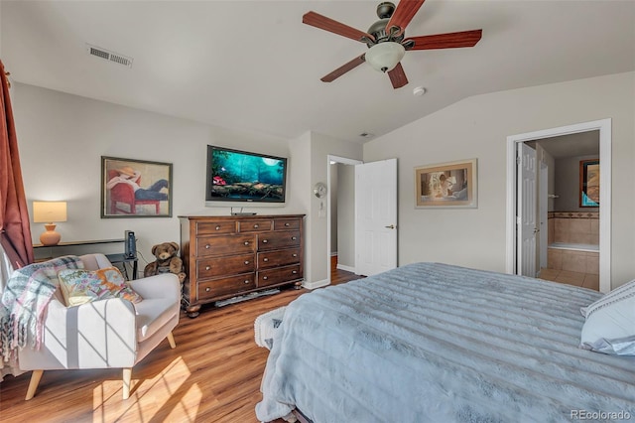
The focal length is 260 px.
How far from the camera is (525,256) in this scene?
3367 mm

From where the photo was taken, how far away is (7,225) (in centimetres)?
186

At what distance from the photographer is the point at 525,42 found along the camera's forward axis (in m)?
2.34

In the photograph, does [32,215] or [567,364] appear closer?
[567,364]

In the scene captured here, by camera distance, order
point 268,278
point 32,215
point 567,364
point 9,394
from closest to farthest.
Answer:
point 567,364
point 9,394
point 32,215
point 268,278

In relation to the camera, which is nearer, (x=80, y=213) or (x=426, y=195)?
(x=80, y=213)

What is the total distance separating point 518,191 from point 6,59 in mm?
5321

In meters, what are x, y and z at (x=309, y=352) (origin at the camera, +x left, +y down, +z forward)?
(0.04, 0.68, 1.26)

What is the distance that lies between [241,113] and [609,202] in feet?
13.9

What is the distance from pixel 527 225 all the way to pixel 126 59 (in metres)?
4.82

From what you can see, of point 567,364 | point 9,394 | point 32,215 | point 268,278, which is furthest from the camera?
point 268,278

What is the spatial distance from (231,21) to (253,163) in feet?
6.72

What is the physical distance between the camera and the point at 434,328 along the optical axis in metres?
1.16

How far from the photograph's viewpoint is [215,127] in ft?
12.2

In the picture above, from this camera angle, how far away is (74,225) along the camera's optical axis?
8.89ft

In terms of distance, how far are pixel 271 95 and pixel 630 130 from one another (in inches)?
147

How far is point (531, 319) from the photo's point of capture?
125 centimetres

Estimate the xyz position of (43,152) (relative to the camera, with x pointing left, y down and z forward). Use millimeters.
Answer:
(2703, -582, 2570)

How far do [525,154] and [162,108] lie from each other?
4.61 meters

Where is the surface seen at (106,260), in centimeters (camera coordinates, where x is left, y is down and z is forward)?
(188, 44, 233)

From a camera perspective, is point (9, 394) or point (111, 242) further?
point (111, 242)

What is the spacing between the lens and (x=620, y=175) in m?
2.63

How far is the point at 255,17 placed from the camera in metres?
2.01
